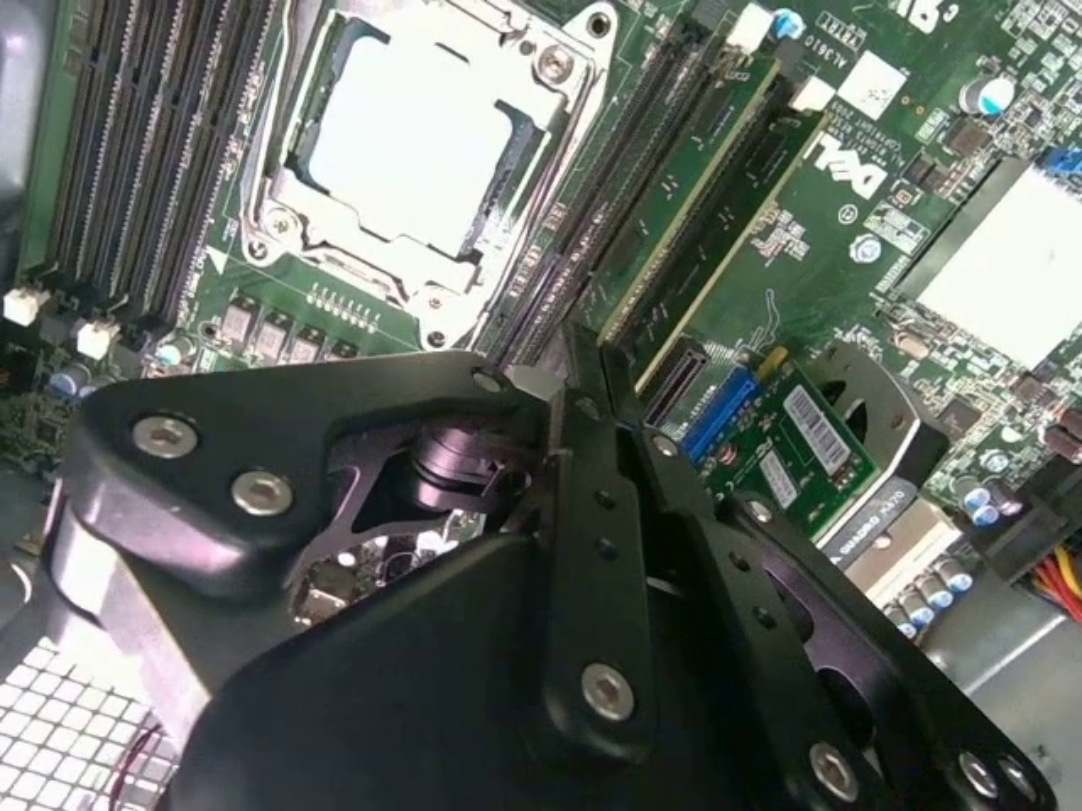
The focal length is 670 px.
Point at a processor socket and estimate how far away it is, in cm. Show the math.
Position in the image: (442, 117)
Edges: (304, 71), (550, 193)
Size in the image = sqrt((550 - 304)**2 + (193 - 71)**2) = 275 px
Physical size ~ 6.8 cm
Depth = focal length * physical size / size in the image = 670 * 6.8 / 275 = 16.6 cm
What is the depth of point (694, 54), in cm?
16.1
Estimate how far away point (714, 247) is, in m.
0.163
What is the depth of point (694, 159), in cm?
16.3
